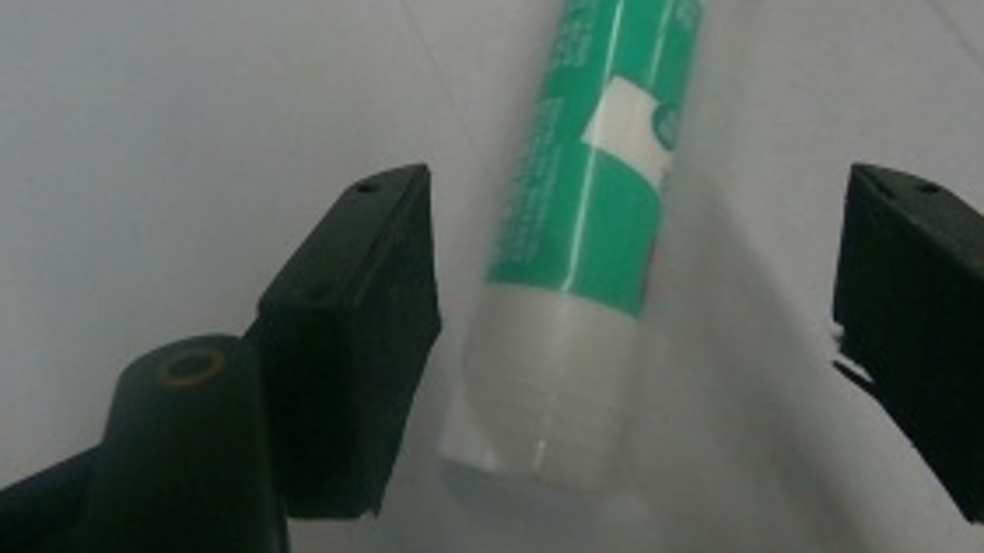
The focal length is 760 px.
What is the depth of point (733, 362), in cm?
12.5
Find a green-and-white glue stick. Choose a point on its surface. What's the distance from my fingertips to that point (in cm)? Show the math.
Where the fingertips would meet: at (629, 236), depth ≈ 11.2 cm
Green-and-white glue stick: at (537, 414), depth ≈ 9.9 cm
Forward = object depth - fingertip depth = 9.9 - 11.2 = -1.3 cm
Right of the fingertips ≈ -1.3 cm
Down from the fingertips ≈ 2.2 cm
Total distance = √(forward² + right² + down²) = √((-1.3)² + (-1.3)² + 2.2²) = 2.9 cm
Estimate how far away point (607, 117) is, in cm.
11.2
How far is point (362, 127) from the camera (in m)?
0.14
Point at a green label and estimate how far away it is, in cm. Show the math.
Position in the image: (579, 229)
Opposite edges: (538, 116), (671, 148)
Apparent size = √((671 - 538)² + (148 - 116)²) = 137 px
True size ≈ 2.1 cm
Distance from the camera = focal length · true size / apparent size = 760 · 2.1 / 137 = 11.6 cm
